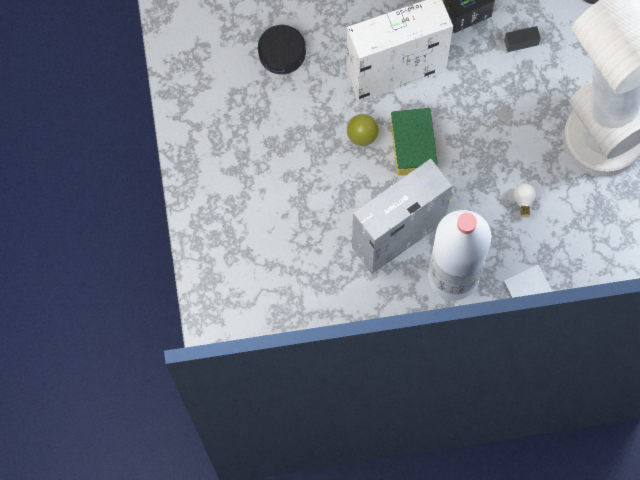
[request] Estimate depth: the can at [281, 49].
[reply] 293 centimetres
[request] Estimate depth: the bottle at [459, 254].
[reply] 259 centimetres
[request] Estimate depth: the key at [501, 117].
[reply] 292 centimetres
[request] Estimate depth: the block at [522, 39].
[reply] 293 centimetres
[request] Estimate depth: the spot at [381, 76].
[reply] 286 centimetres
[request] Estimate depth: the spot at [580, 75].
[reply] 295 centimetres
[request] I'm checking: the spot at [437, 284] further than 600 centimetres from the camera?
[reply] No
